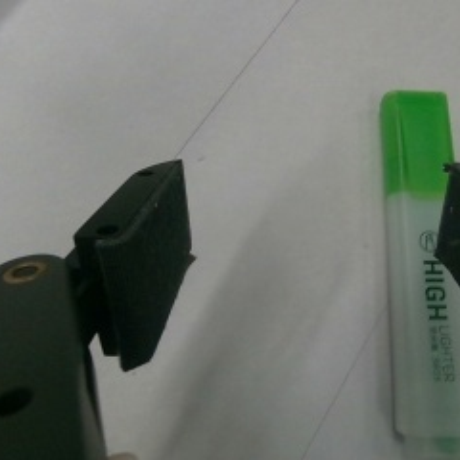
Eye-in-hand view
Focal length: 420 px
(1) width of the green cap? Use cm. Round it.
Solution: 2 cm.
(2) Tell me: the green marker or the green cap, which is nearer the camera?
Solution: The green marker.
